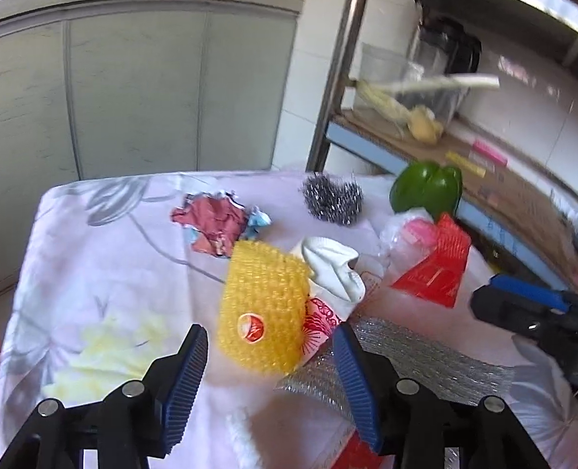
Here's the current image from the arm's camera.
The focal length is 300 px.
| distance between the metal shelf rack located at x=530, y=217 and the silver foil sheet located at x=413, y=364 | 0.450 m |
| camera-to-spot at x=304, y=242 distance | 0.182 m |
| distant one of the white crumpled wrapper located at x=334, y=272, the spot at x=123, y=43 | the spot at x=123, y=43 |
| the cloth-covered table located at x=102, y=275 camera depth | 0.221 m |
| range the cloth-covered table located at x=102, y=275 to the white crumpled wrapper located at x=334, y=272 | 0.190 m |
